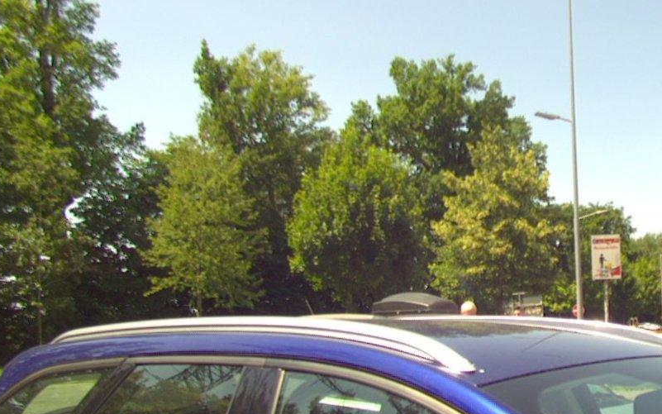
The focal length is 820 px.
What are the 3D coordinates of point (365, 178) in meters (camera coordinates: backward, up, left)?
(-36.04, 1.16, -1.58)

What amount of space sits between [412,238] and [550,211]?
1289 cm

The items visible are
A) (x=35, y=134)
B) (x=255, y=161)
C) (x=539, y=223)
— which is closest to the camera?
(x=539, y=223)

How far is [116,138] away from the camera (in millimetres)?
45896

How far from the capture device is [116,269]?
140 ft

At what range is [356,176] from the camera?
3645 cm

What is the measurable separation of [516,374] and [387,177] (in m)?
34.8

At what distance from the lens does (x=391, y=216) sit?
3513 centimetres

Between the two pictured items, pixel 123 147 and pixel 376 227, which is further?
pixel 123 147

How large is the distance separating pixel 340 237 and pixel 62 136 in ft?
42.6

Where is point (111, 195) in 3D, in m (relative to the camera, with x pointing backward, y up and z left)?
(-40.50, 0.40, 10.00)

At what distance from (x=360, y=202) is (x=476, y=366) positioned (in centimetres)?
3295

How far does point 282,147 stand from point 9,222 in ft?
78.4

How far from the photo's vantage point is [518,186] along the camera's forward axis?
24.2 metres

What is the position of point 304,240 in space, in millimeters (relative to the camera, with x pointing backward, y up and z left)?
(-35236, -1368, 1029)

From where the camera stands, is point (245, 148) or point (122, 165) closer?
point (122, 165)

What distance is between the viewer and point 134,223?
129 ft

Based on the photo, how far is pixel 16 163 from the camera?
101ft

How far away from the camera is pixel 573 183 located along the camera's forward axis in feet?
87.2

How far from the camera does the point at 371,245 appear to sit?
114ft

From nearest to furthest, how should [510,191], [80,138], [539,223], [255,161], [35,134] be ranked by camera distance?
1. [539,223]
2. [510,191]
3. [35,134]
4. [80,138]
5. [255,161]

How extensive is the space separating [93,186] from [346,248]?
14.3m

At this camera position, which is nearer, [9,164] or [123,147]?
[9,164]
